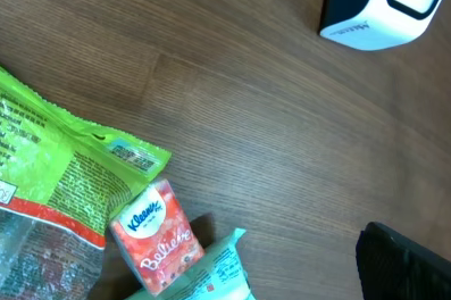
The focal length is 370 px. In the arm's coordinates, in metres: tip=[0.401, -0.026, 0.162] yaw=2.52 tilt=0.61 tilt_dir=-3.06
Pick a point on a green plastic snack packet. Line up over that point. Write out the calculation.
Green plastic snack packet: pixel (27, 171)
Spot straight below the gripper: (65, 153)
Gap right in the image ≈ -0.020 m
Gap up in the image ≈ -0.008 m
Image right, in the arm's axes = (cos(yaw), sin(yaw)) = (cos(2.52), sin(2.52)) = (-0.813, 0.582)
Image up, in the arm's axes = (-sin(yaw), cos(yaw)) = (-0.582, -0.813)
Move = gap right * image right + gap up * image up = -0.020 * (-0.813, 0.582) + (-0.008) * (-0.582, -0.813) = (0.021, -0.005) m
Goal = tip + move = (0.401, -0.026) + (0.021, -0.005) = (0.422, -0.031) m
Length of the move = sqrt(0.021^2 + (-0.005)^2) = 0.022 m
Lined up already (within 0.02 m)? 0.022 >= 0.02, so no
